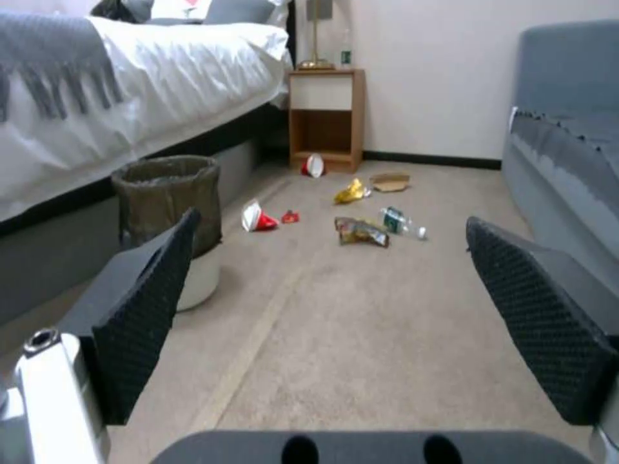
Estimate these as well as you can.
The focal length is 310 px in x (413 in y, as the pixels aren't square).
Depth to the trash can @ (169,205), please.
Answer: 67.6 centimeters
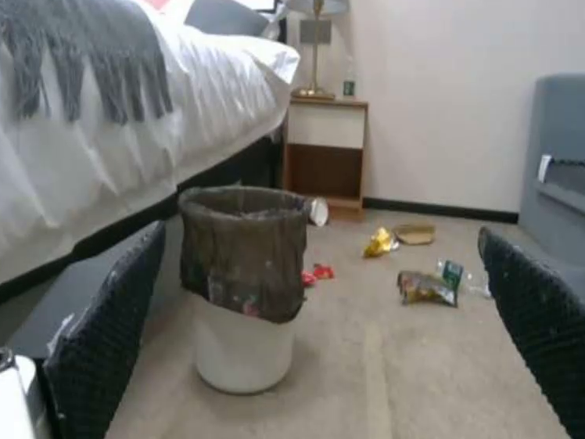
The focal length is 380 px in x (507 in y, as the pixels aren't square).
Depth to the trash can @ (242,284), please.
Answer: 60.5 centimeters
